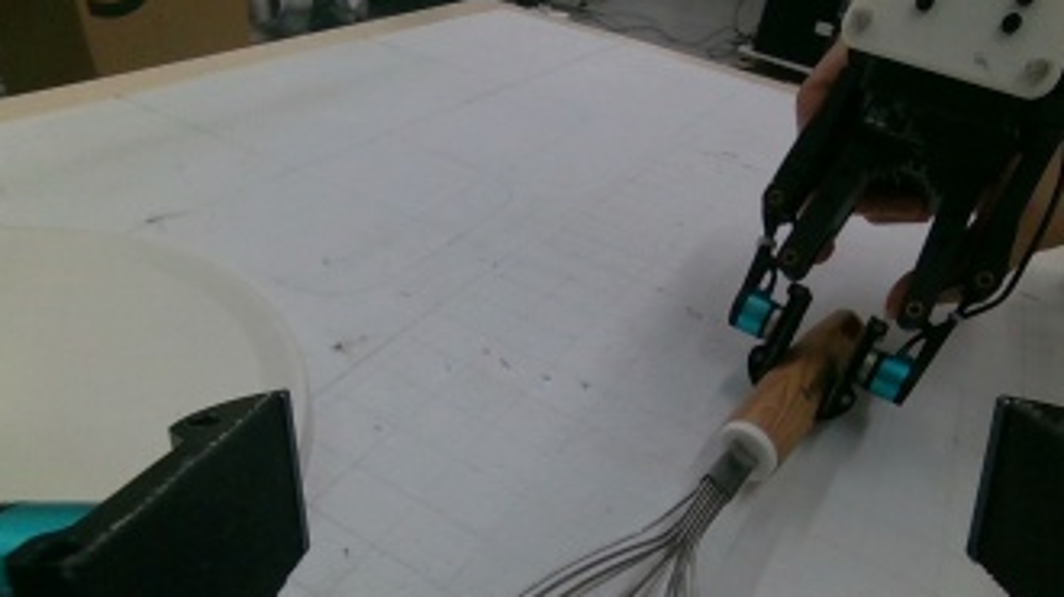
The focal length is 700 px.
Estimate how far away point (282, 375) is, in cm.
22.0
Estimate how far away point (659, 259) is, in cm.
33.7
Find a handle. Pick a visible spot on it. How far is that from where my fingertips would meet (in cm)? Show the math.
Where the fingertips would meet: at (627, 430), depth ≈ 11.4 cm
Handle: at (768, 424), depth ≈ 21.7 cm
Forward = object depth − fingertip depth = 21.7 − 11.4 = 10.3 cm
Right of the fingertips ≈ 5.3 cm
Down from the fingertips ≈ 0.5 cm
Straight-line distance = √(forward² + right² + down²) = √(10.3² + 5.3² + 0.5²) = 11.6 cm
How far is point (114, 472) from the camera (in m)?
0.182
